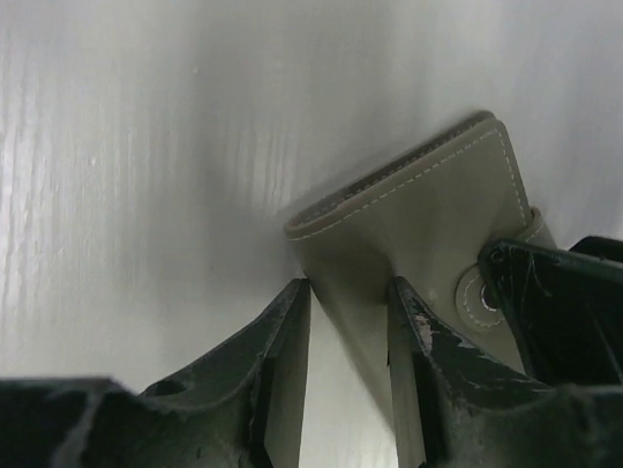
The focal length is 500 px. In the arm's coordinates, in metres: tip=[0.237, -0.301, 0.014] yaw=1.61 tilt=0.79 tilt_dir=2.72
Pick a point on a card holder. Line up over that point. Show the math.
Card holder: at (422, 201)
Spot straight below the gripper: (347, 288)
Gap right in the picture ≈ 0.022 m
Gap up in the picture ≈ 0.026 m
Picture right, in the arm's axes = (cos(yaw), sin(yaw)) = (cos(1.61), sin(1.61)) = (-0.039, 0.999)
Picture up, in the arm's axes = (-sin(yaw), cos(yaw)) = (-0.999, -0.039)
Move = gap right × picture right + gap up × picture up = 0.022 × (-0.039, 0.999) + 0.026 × (-0.999, -0.039) = (-0.027, 0.021) m
Target = tip + move = (0.237, -0.301) + (-0.027, 0.021) = (0.210, -0.280) m
Distance to move = √((-0.027)² + 0.021²) = 0.034 m
Lined up before the move (within 0.02 m)? 0.034 ≥ 0.02, so no
